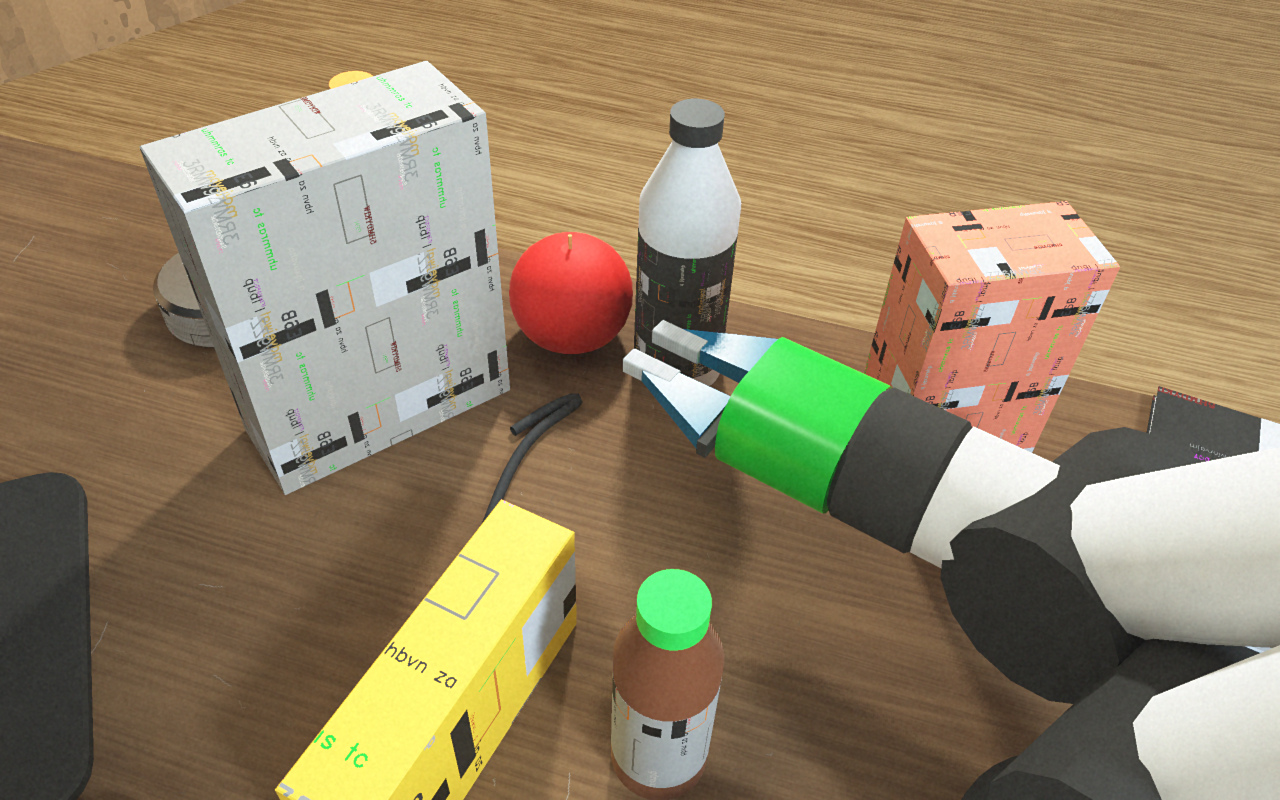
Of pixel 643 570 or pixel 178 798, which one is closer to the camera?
pixel 178 798

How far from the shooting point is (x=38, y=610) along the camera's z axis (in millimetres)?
543

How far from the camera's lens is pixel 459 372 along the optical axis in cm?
63.8

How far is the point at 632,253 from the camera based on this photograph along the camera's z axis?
2077mm

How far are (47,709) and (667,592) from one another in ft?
1.076

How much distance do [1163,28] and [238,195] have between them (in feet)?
9.953

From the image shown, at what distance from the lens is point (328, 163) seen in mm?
492

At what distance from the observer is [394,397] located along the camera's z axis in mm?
617

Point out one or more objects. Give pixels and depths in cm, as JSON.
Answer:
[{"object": "bottle", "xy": [687, 236], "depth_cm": 58.6}]

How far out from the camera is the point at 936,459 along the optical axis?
0.458 m

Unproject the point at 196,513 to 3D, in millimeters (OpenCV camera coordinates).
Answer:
(-262, 67, 602)

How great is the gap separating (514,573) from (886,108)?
7.452 feet

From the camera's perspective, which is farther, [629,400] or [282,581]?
[629,400]

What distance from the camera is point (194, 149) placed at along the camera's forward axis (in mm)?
496

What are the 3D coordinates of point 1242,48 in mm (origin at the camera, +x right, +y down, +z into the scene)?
(1641, -957, 2773)

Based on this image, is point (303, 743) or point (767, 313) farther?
point (767, 313)

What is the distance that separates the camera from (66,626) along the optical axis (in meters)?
0.537

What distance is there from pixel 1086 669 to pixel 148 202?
744mm
